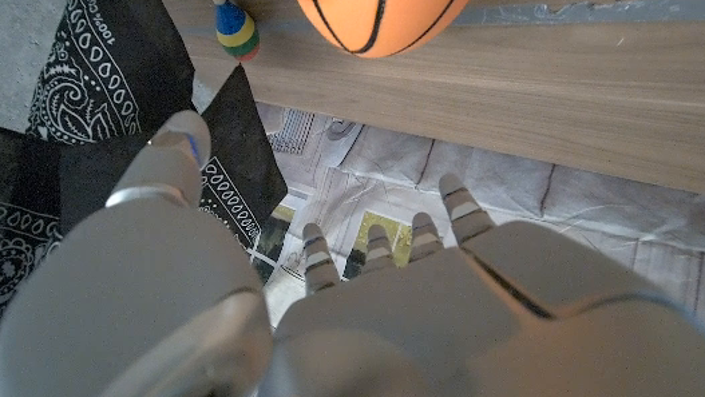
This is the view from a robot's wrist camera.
1. How far away from the viewer does the point at (476,143) sit?
about 49.4 centimeters
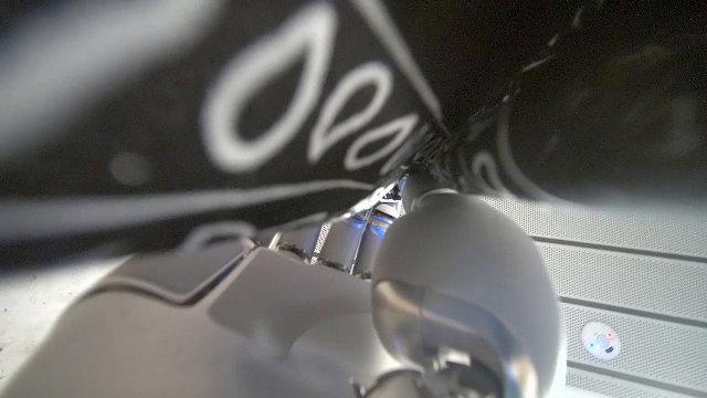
2. How far away from the viewer does the point at (578,283) sit?
about 90.7 centimeters
